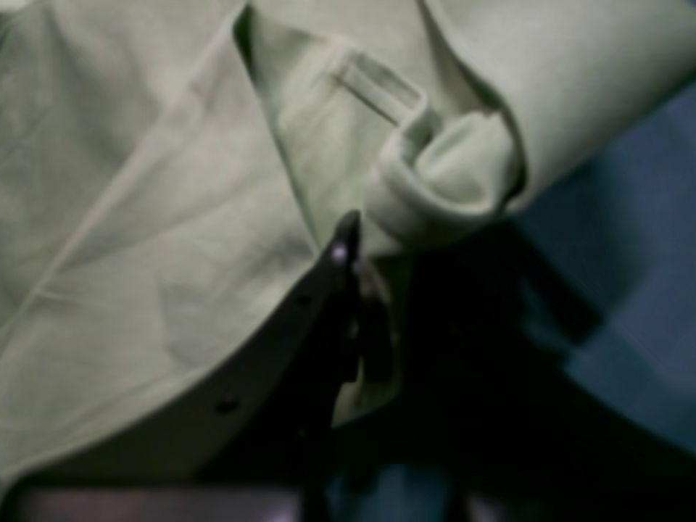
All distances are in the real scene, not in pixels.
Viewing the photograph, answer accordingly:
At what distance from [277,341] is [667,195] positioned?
10.3 cm

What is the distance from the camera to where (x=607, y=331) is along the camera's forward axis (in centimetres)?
10.0

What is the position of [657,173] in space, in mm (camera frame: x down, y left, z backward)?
(-23, -81, -95)

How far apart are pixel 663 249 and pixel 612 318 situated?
0.022 metres

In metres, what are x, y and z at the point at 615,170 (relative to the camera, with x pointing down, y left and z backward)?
(-0.024, -0.072, -0.100)

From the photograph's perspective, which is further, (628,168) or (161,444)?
(628,168)

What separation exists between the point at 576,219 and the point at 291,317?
0.082 m

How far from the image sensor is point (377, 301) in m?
0.095

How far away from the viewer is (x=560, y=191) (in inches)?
4.19

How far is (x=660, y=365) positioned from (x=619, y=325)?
0.044 feet

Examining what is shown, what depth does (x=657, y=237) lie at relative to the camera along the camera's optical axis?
0.095 meters

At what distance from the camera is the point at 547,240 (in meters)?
0.108

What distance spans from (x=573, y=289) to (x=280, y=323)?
0.080m

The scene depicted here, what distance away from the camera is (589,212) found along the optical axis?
0.337ft

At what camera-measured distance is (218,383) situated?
6.4 centimetres

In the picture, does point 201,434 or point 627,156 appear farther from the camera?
point 627,156

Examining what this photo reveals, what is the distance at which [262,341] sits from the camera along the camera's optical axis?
0.073 metres

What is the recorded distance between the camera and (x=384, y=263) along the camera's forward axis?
0.302 feet

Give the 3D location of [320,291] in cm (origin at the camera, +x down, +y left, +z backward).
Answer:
(0.6, 0.5, -8.4)
